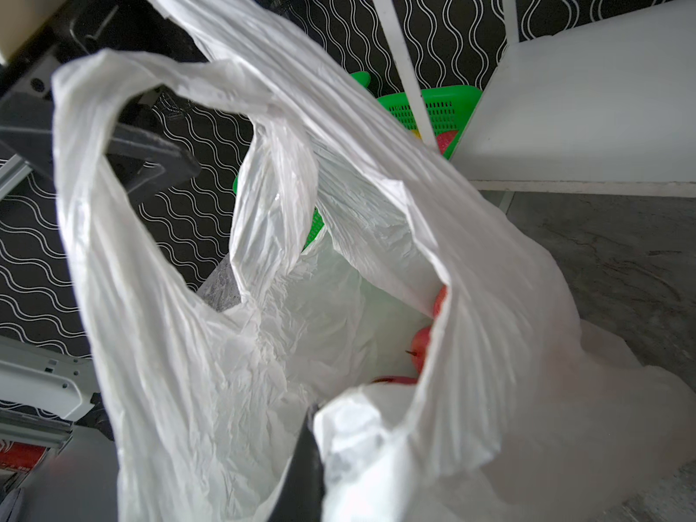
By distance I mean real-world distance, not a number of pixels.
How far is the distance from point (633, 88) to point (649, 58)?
33 millimetres

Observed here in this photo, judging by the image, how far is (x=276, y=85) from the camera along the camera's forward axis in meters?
0.10

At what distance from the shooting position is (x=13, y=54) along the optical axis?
11.3 cm

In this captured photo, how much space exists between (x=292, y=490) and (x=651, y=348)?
1.166 ft

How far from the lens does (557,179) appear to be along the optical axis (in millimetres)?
225

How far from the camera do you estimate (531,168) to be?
0.787 feet

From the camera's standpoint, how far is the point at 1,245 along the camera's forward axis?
48.1 centimetres

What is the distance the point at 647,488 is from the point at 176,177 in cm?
37.4

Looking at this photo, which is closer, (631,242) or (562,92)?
(562,92)

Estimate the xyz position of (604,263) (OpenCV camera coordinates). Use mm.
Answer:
(269, 2, 335)

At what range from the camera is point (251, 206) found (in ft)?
0.67

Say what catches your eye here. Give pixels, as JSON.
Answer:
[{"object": "bag", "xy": [200, 361]}]

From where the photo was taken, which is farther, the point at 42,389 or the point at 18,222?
the point at 18,222

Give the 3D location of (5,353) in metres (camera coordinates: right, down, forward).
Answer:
(-0.407, 0.103, 0.313)

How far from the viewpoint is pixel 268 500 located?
0.579 feet

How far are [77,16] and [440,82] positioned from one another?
24.70 inches

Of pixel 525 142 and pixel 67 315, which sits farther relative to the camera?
pixel 67 315

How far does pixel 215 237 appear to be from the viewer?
2.477 ft
